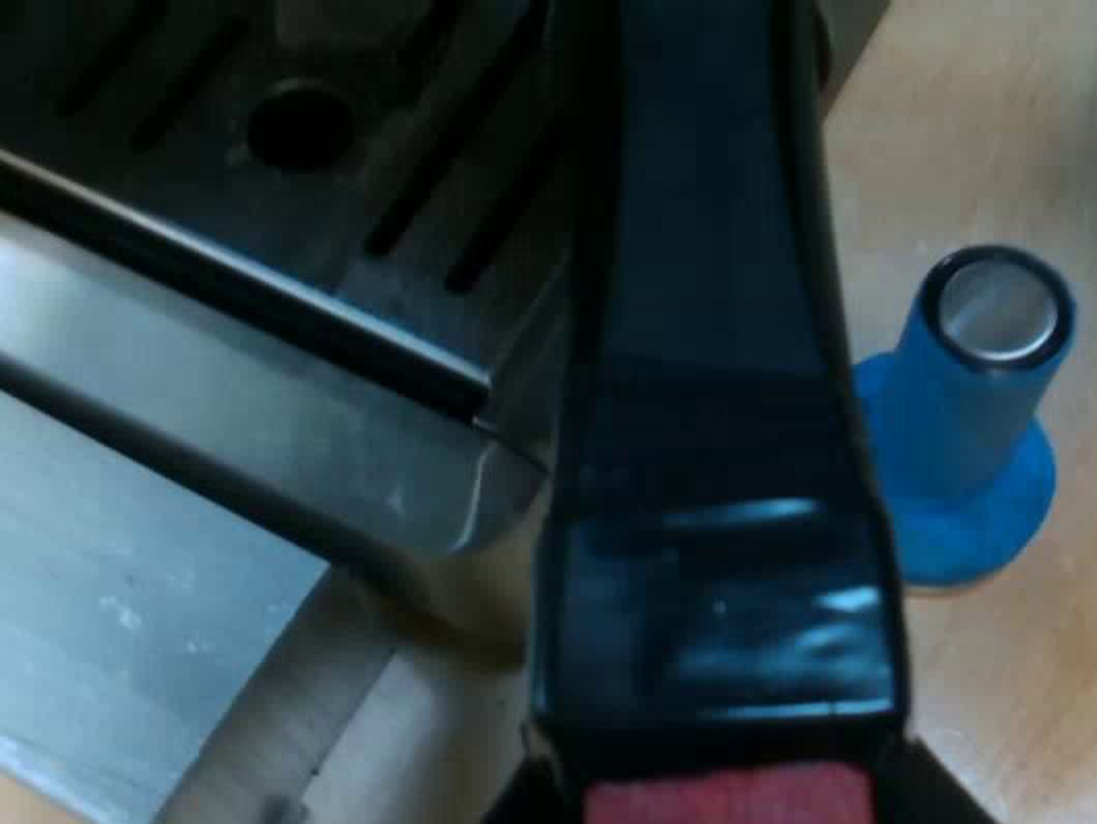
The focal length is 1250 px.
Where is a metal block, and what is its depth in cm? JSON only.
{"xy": [191, 657], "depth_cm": 19.4}
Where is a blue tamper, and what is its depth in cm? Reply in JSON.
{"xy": [963, 456], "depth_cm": 22.0}
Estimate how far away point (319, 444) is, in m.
0.207
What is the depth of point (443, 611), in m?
0.229
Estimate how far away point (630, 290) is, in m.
0.100
